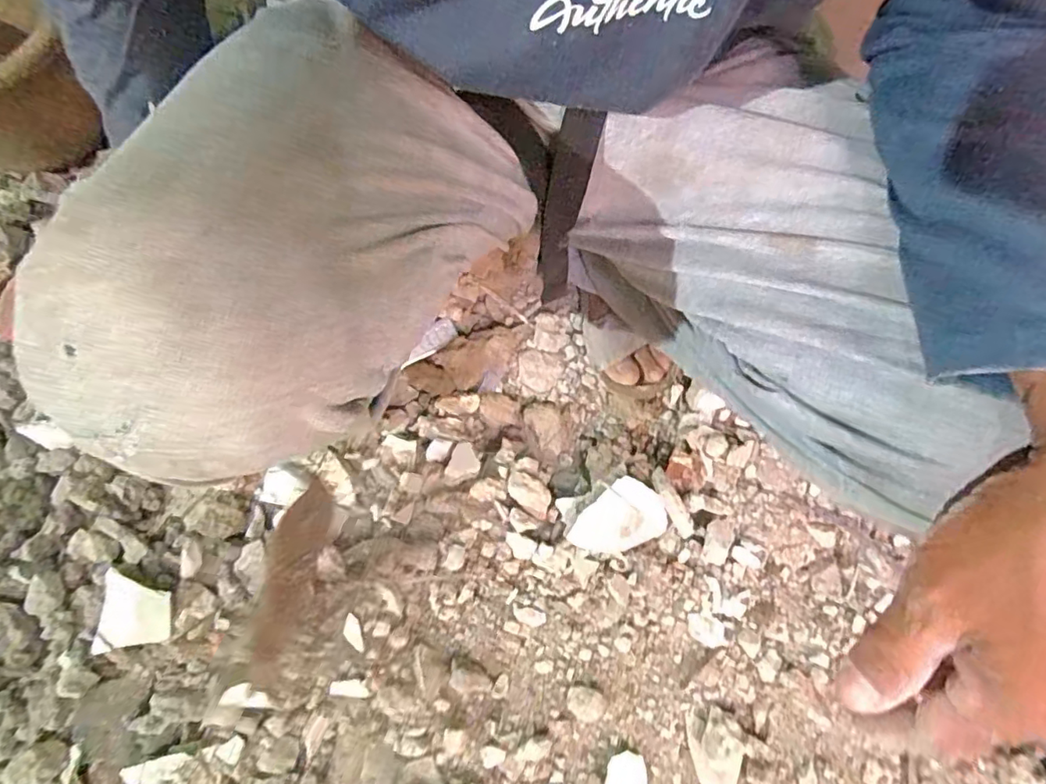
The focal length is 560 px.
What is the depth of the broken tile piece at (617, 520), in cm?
50.5
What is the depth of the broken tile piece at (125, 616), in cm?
46.8
